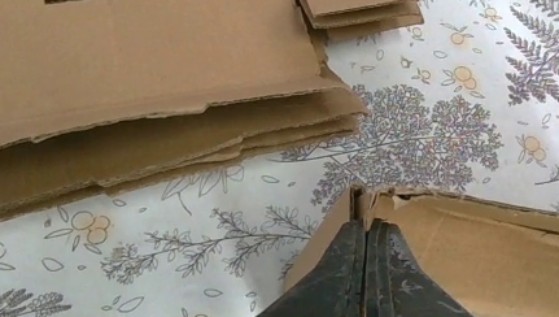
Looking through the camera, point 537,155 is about 32 centimetres away.
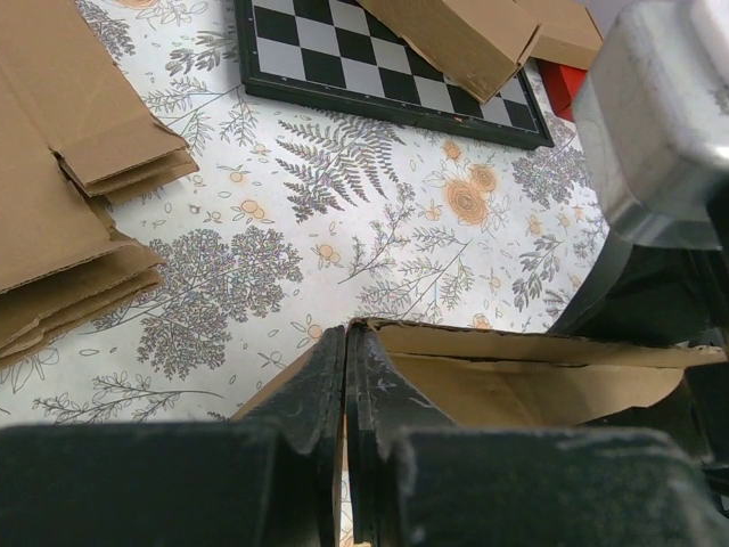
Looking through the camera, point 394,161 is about 41 centimetres away.
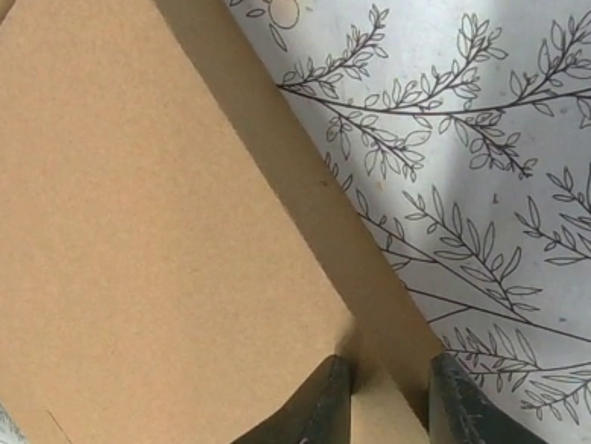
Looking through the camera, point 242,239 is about 16 centimetres away.
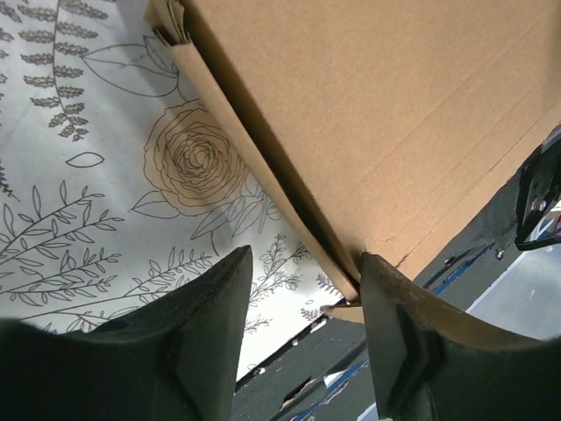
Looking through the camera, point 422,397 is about 7 centimetres away.
